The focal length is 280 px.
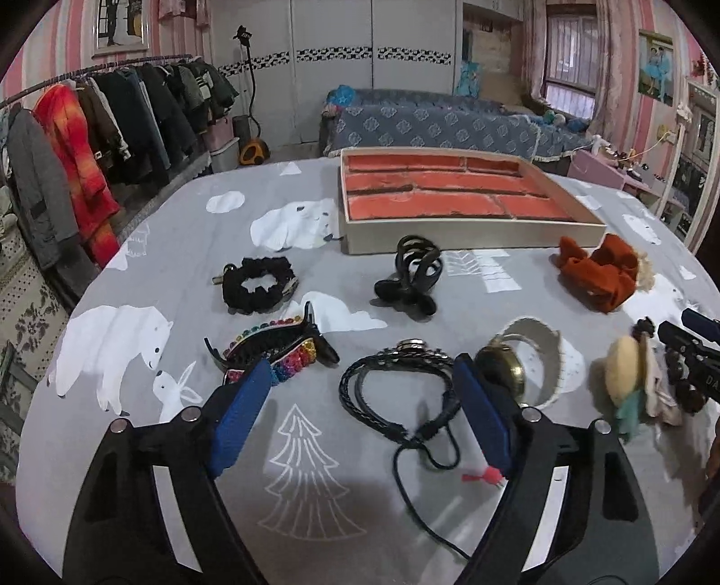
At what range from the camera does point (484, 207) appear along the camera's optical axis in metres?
0.324

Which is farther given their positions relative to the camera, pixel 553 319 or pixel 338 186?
pixel 338 186

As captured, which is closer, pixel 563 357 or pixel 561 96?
pixel 563 357

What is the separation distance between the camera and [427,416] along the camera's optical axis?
0.145m

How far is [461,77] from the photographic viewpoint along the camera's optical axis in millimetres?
2584

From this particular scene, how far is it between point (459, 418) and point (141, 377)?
223 mm

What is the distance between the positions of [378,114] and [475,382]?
1.530 m

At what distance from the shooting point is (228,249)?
26.6cm

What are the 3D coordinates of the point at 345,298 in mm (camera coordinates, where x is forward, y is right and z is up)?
(216, -11, -9)

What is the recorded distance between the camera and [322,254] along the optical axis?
10.06 inches

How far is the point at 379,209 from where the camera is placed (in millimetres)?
317

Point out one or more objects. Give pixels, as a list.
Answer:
- black braided cord bracelet (396, 392)
- black scrunchie (259, 286)
- rainbow bead bracelet (275, 349)
- white strap (522, 365)

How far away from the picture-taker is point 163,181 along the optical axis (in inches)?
49.58

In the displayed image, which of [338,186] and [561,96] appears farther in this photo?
[561,96]

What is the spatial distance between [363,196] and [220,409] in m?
0.316

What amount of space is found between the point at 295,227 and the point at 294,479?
23.9 cm

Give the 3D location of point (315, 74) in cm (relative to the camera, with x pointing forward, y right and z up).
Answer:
(255.3, -51.8, 251.1)

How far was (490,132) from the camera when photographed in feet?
4.441
